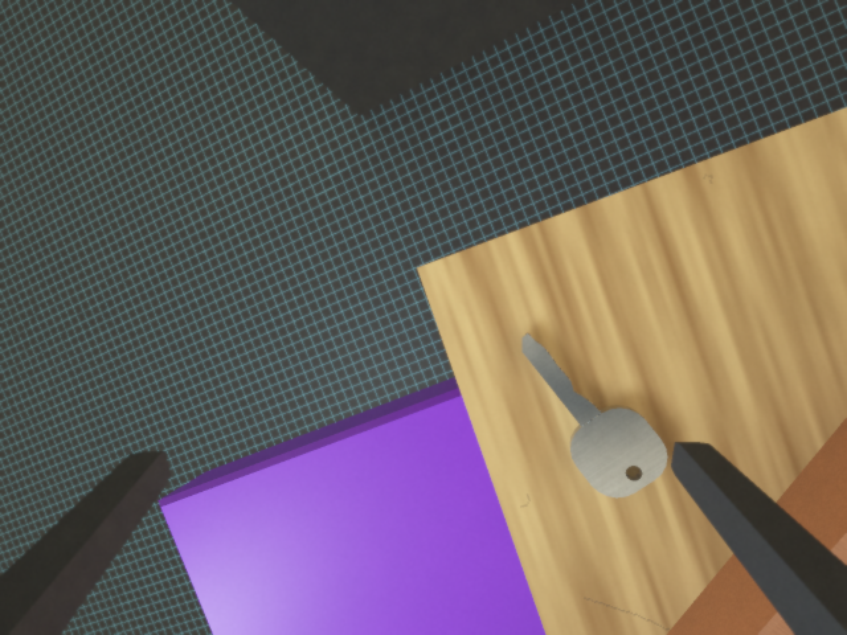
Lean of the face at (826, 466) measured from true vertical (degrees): 0 degrees
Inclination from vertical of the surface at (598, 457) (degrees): 90 degrees
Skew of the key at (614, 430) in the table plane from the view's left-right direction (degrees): 51 degrees
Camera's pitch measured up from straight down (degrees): 13 degrees
